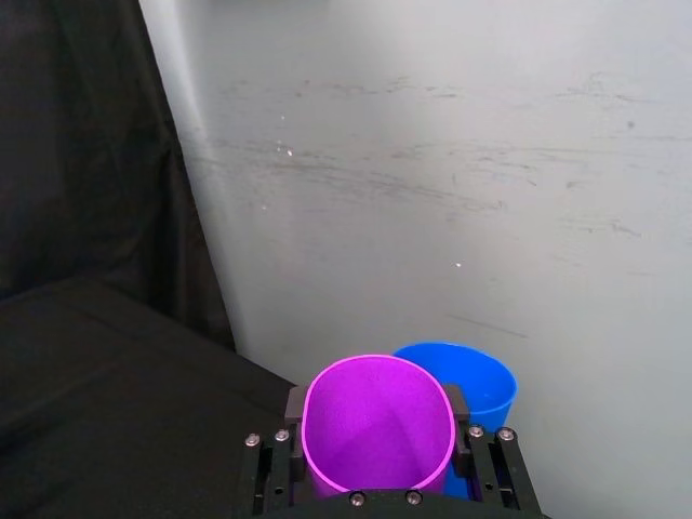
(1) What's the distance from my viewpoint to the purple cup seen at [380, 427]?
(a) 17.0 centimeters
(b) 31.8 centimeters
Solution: (a)
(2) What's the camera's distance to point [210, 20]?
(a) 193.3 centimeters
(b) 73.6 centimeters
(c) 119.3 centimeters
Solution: (b)
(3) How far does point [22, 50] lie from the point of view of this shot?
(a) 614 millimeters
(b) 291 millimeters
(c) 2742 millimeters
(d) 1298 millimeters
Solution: (a)
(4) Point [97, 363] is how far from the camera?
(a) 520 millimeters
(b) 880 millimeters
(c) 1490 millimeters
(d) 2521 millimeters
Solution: (a)
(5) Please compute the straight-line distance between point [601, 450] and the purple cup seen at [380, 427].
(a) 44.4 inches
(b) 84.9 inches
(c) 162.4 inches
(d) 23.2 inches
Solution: (d)
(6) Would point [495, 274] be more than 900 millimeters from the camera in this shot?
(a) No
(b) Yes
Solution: (a)
